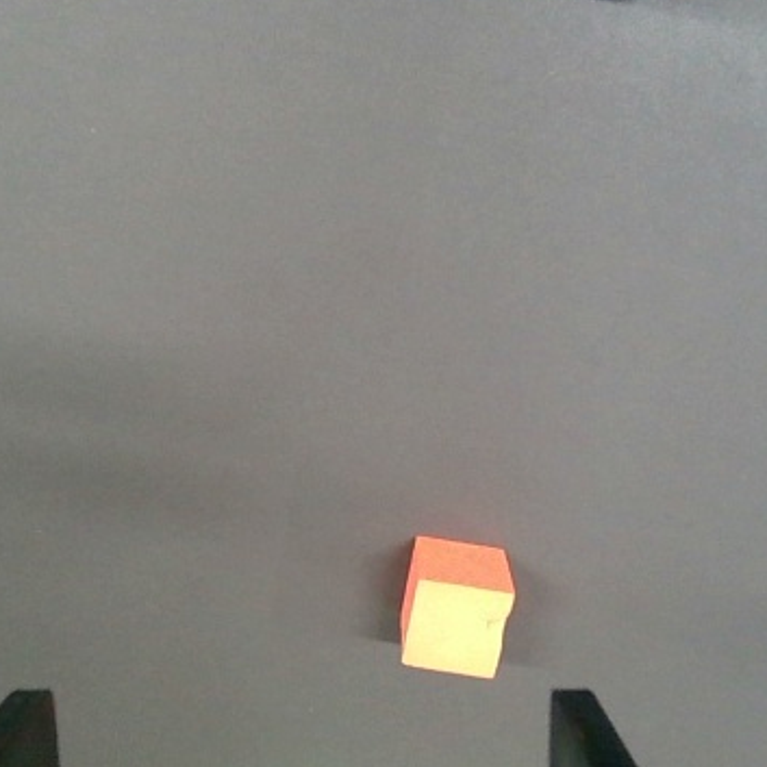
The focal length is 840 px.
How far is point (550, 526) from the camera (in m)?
0.562
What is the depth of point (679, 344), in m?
0.521
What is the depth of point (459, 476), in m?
0.555
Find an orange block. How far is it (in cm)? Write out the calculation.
Position in the image: (459, 592)
Opposite edges: (447, 670), (468, 543)
Apparent size = √((468 − 447)² + (670 − 543)²) = 129 px
Real size ≈ 8.3 cm
Distance = focal length × real size / apparent size = 840 × 8.3 / 129 = 54.0 cm
